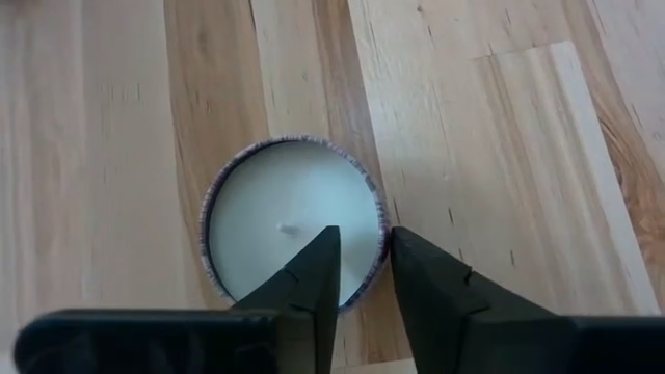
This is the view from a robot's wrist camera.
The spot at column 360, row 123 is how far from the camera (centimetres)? 14.4 centimetres
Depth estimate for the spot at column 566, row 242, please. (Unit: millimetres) 126 millimetres
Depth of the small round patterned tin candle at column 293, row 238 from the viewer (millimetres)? 110 millimetres
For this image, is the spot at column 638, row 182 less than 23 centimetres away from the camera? yes
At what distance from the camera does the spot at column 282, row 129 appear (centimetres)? 14.7 centimetres
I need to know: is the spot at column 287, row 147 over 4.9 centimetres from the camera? yes
